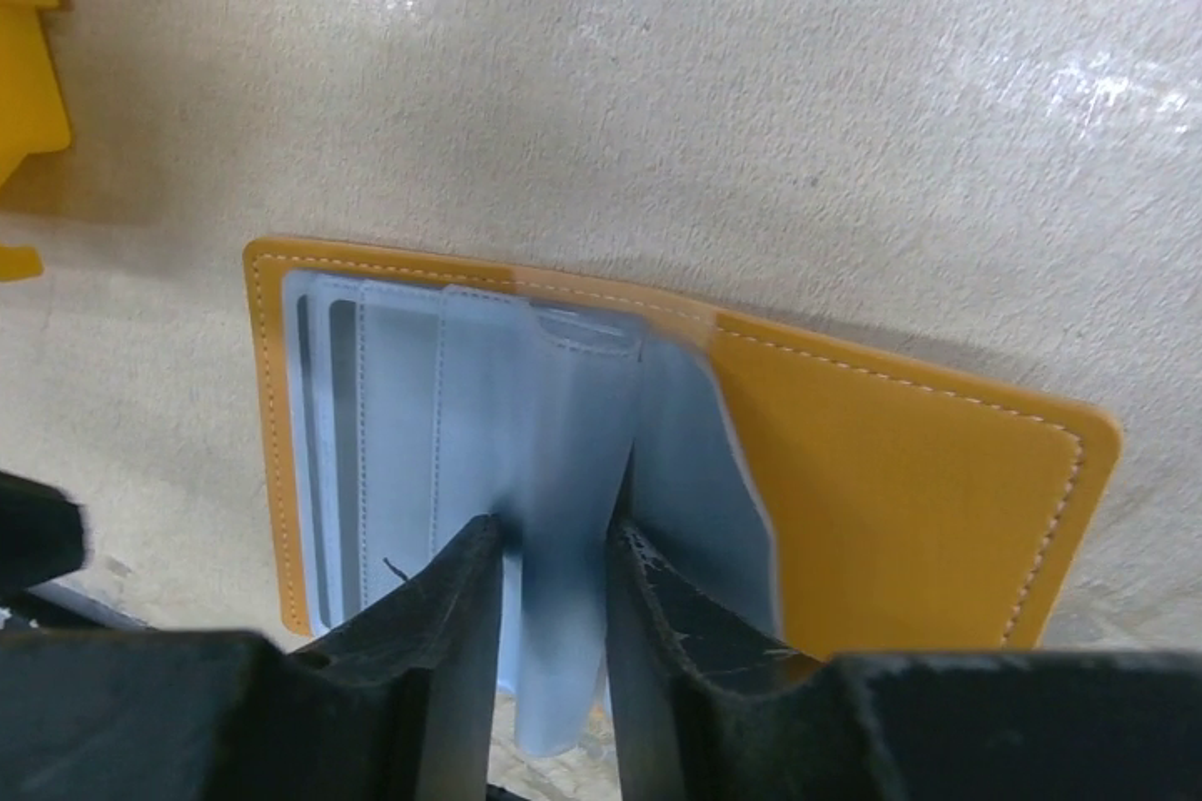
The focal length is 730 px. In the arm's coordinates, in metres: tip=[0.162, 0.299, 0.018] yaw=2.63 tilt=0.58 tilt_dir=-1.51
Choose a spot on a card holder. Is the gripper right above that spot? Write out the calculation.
Card holder: at (478, 401)
Going straight down, the gripper lands at: (553, 538)
Gap right in the image ≈ -0.015 m
Gap up in the image ≈ 0.029 m
Image right, in the arm's axes = (cos(yaw), sin(yaw)) = (cos(2.63), sin(2.63)) = (-0.872, 0.490)
Image up, in the arm's axes = (-sin(yaw), cos(yaw)) = (-0.490, -0.872)
Move = gap right · image right + gap up · image up = -0.015 · (-0.872, 0.490) + 0.029 · (-0.490, -0.872) = (-0.001, -0.033) m
Target = tip + move = (0.162, 0.299) + (-0.001, -0.033) = (0.161, 0.266) m
Distance to move = √((-0.001)² + (-0.033)²) = 0.033 m
Lined up (within 0.02 m)? 0.033 ≥ 0.02, so no
